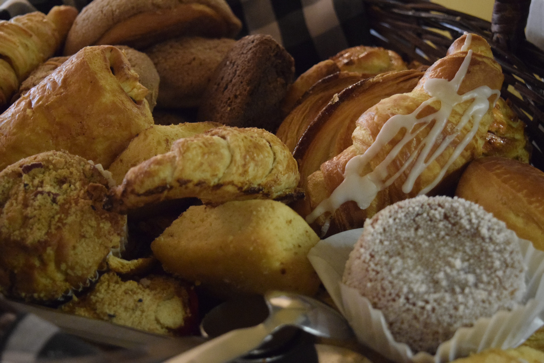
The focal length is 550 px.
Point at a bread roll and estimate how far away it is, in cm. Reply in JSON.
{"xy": [241, 248], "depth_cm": 24.0}
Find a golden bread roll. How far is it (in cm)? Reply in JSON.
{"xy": [416, 136], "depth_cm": 27.1}
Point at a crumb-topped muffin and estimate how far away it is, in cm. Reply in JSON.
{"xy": [436, 267], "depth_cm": 21.3}
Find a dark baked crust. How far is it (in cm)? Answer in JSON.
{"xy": [249, 85], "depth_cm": 35.7}
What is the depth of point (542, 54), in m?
0.309
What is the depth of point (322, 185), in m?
0.290
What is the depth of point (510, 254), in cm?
21.4
